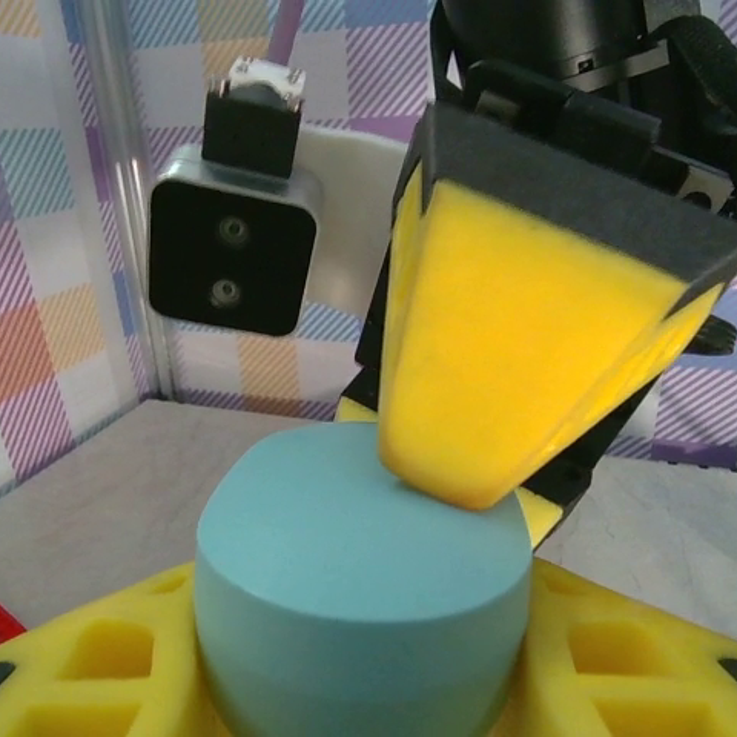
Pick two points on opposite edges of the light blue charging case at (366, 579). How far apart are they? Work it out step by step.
Actual size: about 3.6 cm
Opposite edges: (195, 579), (530, 579)
Size in the image = 530 - 195 = 335 px
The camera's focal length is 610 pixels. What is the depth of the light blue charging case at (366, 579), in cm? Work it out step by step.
Depth = focal length * actual size / size in the image = 610 * 3.6 / 335 = 6.6 cm
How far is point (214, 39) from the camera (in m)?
0.68
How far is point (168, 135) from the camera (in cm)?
73.8
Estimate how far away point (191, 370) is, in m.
0.86
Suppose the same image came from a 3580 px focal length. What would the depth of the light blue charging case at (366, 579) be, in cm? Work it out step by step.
Depth = focal length * actual size / size in the image = 3580 * 3.6 / 335 = 38.5 cm
